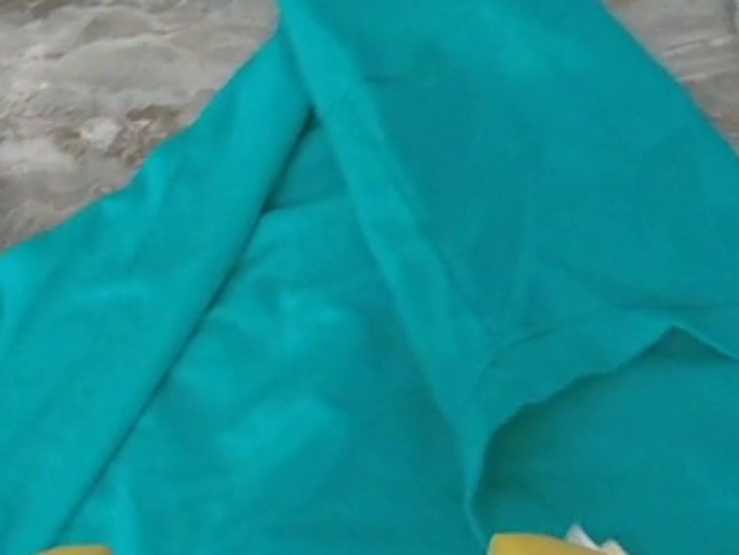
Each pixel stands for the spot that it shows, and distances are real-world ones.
The spot at pixel (x=215, y=371) lies at a distance from the spot at pixel (x=257, y=381) of about 1.6 cm.
In camera coordinates, the spot at pixel (x=164, y=61) has a depth of 35.0 cm.
The spot at pixel (x=712, y=171) appears at a camera distance of 27.6 cm.
The direct distance between the spot at pixel (x=700, y=535) and the spot at pixel (x=712, y=171) works out to 10.5 cm.
Going straight from the spot at pixel (x=164, y=61) to the spot at pixel (x=43, y=346) covers 11.9 cm.
Measured from the camera, the closer of the spot at pixel (x=257, y=381) and the spot at pixel (x=700, y=535) is the spot at pixel (x=700, y=535).
The estimated depth of the spot at pixel (x=103, y=157) from the camera is 34.4 cm.
The spot at pixel (x=43, y=346) lies at roughly 32.2 cm from the camera.
